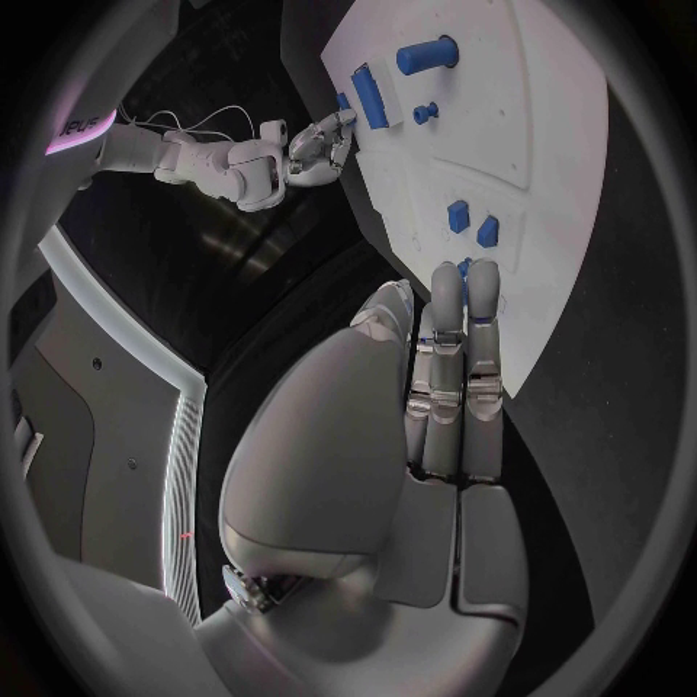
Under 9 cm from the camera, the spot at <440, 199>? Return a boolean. false
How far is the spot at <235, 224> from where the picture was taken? approximately 81.0 cm
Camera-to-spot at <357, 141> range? approximately 27.2 cm
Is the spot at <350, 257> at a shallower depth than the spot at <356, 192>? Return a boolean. false
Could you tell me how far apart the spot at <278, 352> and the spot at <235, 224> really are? approximately 57.6 cm
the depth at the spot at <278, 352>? approximately 98.1 cm
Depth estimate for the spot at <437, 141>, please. approximately 13.1 cm
